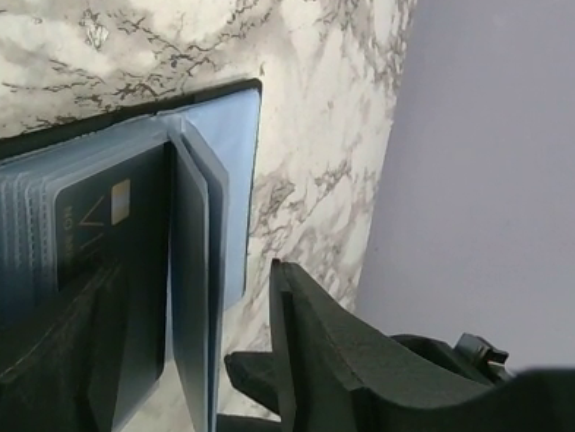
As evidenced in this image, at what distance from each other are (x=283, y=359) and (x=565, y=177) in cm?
55.1

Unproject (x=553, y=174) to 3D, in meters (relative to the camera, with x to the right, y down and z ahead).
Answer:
(0.264, -0.042, 0.603)

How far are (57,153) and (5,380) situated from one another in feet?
0.25

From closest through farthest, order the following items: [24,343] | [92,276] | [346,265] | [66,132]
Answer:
1. [24,343]
2. [92,276]
3. [66,132]
4. [346,265]

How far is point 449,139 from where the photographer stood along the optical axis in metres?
0.63

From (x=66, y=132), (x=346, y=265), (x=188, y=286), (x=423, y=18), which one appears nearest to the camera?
(x=66, y=132)

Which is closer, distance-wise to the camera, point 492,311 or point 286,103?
point 286,103

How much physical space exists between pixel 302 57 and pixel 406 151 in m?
0.36

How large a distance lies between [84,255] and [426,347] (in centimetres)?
13.8

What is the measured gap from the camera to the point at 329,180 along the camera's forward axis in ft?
1.39

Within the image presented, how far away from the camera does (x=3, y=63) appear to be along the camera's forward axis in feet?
0.39

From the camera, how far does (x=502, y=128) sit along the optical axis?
0.61 metres

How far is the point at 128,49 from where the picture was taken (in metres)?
0.16

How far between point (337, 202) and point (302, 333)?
1.177 feet

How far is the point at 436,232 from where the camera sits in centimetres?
64.8

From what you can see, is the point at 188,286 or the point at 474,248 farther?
the point at 474,248

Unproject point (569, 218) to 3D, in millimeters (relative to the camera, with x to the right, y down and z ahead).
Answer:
(281, 2, 606)

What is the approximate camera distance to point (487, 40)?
599 mm

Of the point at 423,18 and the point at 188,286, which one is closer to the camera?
the point at 188,286

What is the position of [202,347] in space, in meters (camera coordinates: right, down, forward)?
(-0.023, 0.035, 0.153)

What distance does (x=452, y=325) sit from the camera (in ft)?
2.17

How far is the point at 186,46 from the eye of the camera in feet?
0.63

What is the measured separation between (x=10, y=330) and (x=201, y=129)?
0.12 metres
